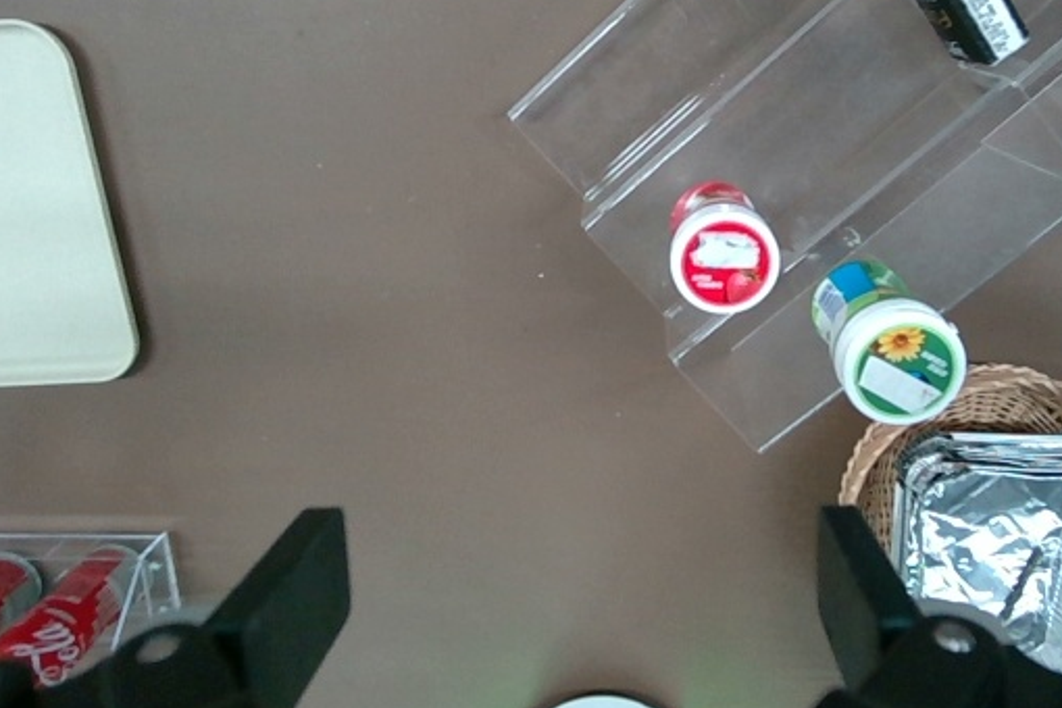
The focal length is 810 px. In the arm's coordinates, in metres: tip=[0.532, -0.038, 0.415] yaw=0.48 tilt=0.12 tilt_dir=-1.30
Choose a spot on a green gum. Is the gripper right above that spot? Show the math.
Green gum: pixel (890, 348)
Where the gripper would land: (635, 188)
Offset right in the image ≈ 0.113 m
Offset up in the image ≈ -0.044 m
Image right, in the arm's axes = (cos(yaw), sin(yaw)) = (cos(0.48), sin(0.48)) = (0.887, 0.462)
Image up, in the arm's axes = (-sin(yaw), cos(yaw)) = (-0.462, 0.887)
Move = offset right * image right + offset up * image up = 0.113 * (0.887, 0.462) + (-0.044) * (-0.462, 0.887) = (0.121, 0.013) m
Goal = tip + move = (0.532, -0.038) + (0.121, 0.013) = (0.653, -0.025) m
Distance to move = sqrt(0.121^2 + 0.013^2) = 0.122 m
Lined up (within 0.02 m)? 0.122 >= 0.02, so no
